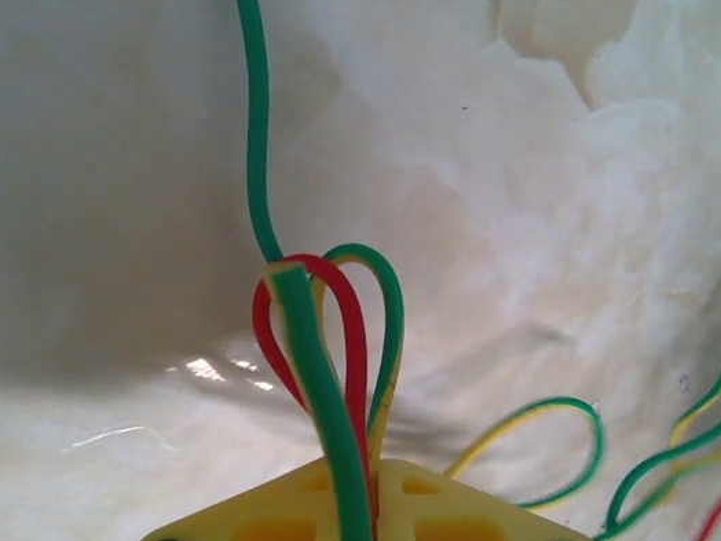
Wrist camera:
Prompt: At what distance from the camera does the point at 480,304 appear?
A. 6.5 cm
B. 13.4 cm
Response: B. 13.4 cm

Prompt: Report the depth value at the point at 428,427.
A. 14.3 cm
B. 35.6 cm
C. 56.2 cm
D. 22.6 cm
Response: A. 14.3 cm

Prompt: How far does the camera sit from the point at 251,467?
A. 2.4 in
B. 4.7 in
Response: B. 4.7 in

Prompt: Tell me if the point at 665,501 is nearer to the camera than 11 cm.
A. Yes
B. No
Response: B. No

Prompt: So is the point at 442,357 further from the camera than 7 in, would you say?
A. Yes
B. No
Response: B. No

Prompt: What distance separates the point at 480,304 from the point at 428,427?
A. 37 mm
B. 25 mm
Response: A. 37 mm

